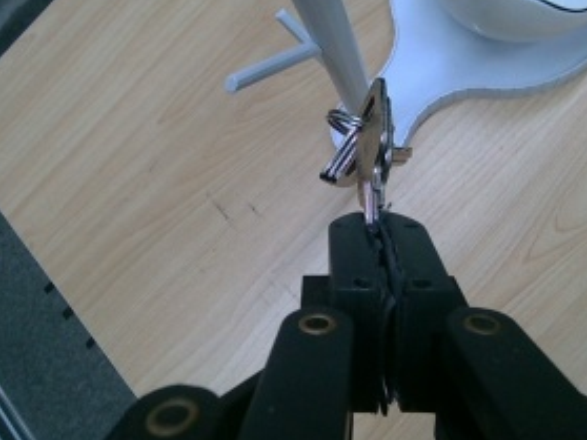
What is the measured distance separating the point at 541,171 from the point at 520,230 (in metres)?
0.04

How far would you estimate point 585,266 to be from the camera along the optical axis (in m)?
0.29

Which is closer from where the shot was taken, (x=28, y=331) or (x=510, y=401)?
(x=510, y=401)

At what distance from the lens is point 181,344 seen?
35.8cm

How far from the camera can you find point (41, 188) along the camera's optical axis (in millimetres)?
421

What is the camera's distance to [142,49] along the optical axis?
41.6 cm

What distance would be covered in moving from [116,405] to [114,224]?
0.81 meters

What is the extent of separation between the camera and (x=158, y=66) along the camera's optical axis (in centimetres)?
40.8

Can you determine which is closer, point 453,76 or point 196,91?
point 453,76

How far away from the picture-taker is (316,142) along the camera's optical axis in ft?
1.17

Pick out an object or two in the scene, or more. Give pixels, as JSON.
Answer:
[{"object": "keys", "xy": [365, 140]}]

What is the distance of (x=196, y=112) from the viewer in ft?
1.28

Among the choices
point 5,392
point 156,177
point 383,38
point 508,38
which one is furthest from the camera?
point 5,392

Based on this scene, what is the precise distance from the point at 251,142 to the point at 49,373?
39.43 inches

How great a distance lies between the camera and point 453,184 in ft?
1.05

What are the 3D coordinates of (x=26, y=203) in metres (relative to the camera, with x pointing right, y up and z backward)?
(-0.237, 0.015, -0.423)

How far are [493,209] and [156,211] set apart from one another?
10.32 inches

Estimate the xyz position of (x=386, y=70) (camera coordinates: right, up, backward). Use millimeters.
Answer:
(69, 111, -336)
